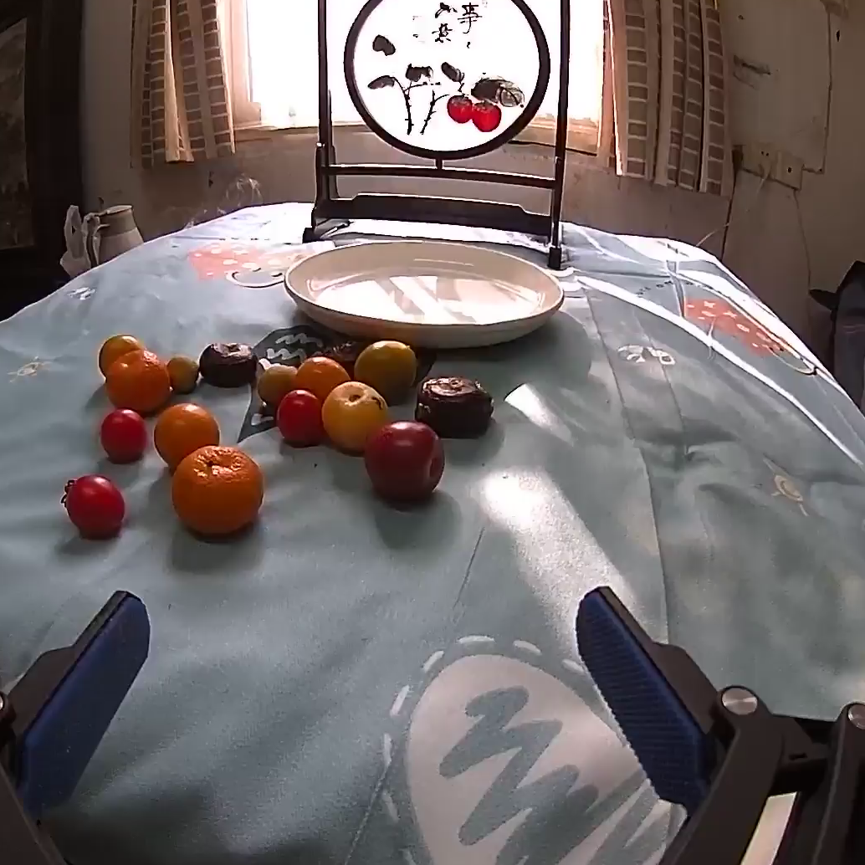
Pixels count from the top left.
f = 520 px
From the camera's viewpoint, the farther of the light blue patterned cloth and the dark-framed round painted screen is the dark-framed round painted screen.
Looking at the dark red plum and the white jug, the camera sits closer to the dark red plum.
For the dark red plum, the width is 3.8 centimetres.
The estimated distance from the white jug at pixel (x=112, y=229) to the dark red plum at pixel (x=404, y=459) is 119.4 centimetres.
